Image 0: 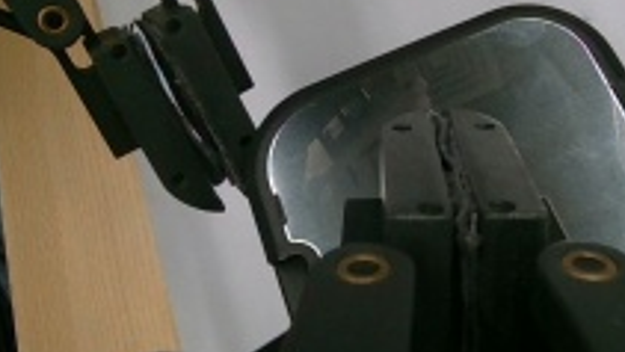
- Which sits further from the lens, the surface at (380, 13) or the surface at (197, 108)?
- the surface at (380, 13)
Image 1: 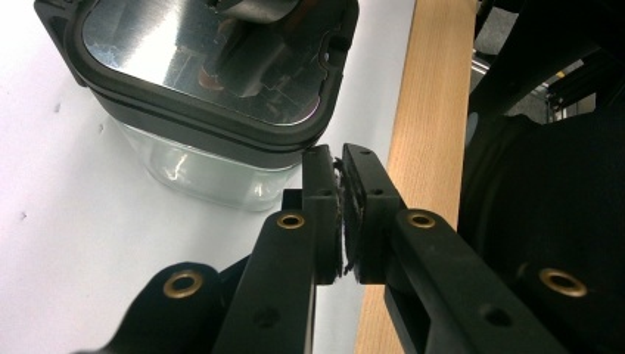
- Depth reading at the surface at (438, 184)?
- 21.3 cm
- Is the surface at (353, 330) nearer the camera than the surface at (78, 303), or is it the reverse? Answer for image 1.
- the surface at (78, 303)
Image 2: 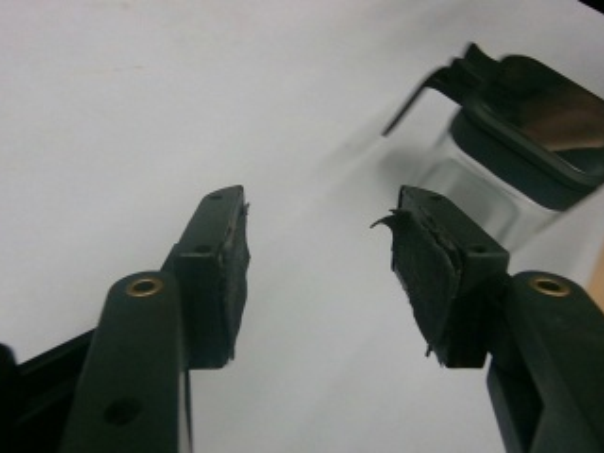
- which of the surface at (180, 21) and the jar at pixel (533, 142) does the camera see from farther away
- the surface at (180, 21)
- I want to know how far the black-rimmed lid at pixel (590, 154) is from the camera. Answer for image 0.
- 11.0 cm
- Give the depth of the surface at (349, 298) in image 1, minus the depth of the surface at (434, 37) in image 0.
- 6.0 cm
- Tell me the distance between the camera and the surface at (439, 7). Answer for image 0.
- 22.1 cm
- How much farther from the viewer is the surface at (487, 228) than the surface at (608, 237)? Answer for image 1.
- 4.6 cm
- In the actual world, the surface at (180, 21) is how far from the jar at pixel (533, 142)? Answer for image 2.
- 27.1 cm
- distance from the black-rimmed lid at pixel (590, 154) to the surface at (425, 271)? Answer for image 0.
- 5.0 cm
